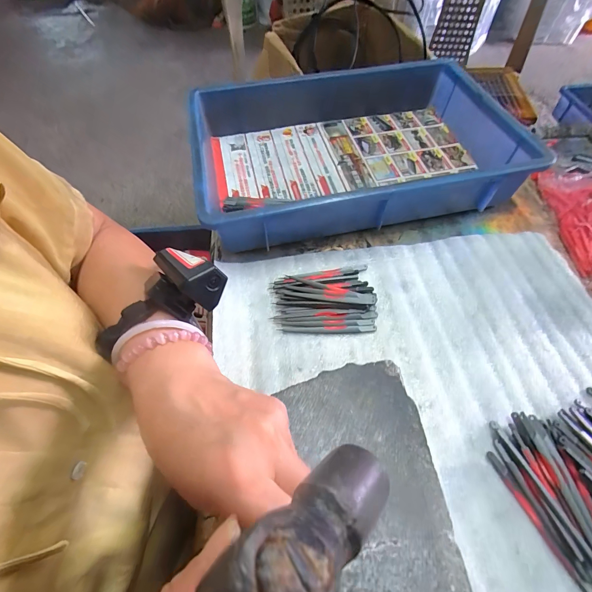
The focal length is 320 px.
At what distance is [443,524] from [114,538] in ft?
0.76

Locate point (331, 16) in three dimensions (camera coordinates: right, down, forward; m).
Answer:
(0.076, -0.604, 0.680)

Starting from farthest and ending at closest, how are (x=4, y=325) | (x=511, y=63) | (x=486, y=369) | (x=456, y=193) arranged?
(x=511, y=63) → (x=456, y=193) → (x=486, y=369) → (x=4, y=325)

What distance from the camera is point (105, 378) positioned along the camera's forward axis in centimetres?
21.8

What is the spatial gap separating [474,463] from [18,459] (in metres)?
0.34

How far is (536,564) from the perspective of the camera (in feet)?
0.80

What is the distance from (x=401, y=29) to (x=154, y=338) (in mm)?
865

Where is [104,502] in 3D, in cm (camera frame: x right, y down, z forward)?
(-13.8, 15.0, 22.8)

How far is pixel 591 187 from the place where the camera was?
44.1 cm

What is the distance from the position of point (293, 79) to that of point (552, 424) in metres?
0.56

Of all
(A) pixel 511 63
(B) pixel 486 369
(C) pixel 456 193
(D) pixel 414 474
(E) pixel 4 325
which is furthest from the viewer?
(A) pixel 511 63

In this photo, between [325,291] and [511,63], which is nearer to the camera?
[325,291]

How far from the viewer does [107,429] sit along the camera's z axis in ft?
0.75

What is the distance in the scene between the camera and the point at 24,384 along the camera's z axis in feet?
0.59

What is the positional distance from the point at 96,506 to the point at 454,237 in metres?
0.46

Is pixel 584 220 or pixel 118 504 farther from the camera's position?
pixel 584 220

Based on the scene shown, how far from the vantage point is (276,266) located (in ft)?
1.30

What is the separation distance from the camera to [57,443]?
7.72 inches

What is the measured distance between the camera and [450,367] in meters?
0.33

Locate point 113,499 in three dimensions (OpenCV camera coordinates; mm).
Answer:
(-134, 150, 232)

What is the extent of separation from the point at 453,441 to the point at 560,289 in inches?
9.26

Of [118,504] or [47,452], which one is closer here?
[47,452]

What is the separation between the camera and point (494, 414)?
0.988 feet
